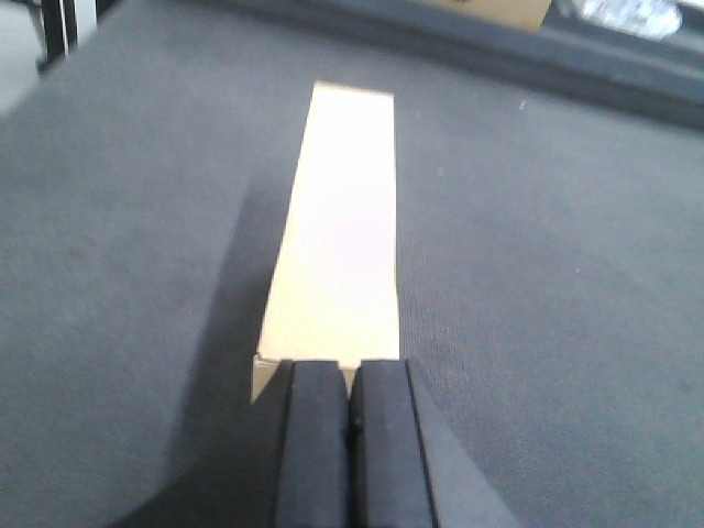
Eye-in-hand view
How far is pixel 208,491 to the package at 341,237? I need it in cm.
19.5 centimetres
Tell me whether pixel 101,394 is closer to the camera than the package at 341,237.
nope
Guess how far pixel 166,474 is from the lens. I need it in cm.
31.2 centimetres
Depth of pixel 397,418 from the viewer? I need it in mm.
100 millimetres
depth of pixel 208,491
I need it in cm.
8.1 centimetres
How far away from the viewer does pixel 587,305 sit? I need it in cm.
50.9 centimetres
